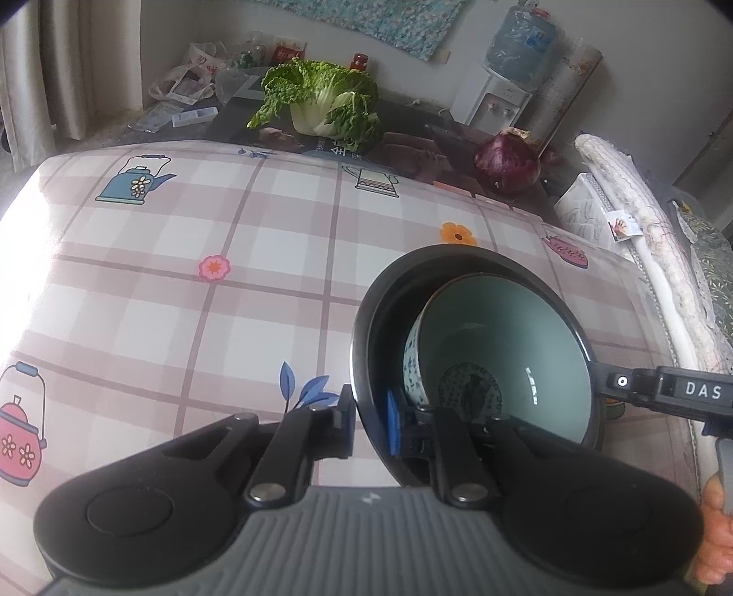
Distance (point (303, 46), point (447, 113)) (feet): 2.8
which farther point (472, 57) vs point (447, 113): point (447, 113)
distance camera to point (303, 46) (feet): 4.4
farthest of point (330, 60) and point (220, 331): point (330, 60)
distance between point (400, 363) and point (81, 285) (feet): 0.7
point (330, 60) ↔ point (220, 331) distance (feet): 5.9
